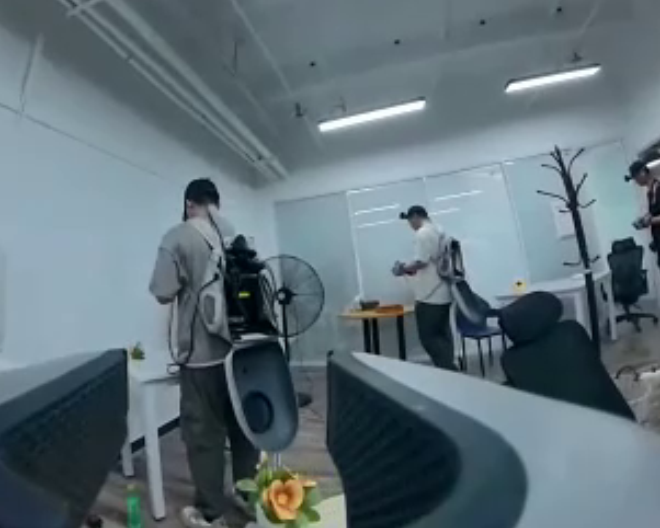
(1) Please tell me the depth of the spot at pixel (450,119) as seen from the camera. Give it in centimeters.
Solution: approximately 444.2 centimeters
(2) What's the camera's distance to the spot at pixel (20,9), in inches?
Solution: approximately 40.4 inches
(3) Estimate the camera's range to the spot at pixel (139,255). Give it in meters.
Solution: approximately 2.199 meters
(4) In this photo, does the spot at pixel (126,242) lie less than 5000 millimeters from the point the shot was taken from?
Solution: yes
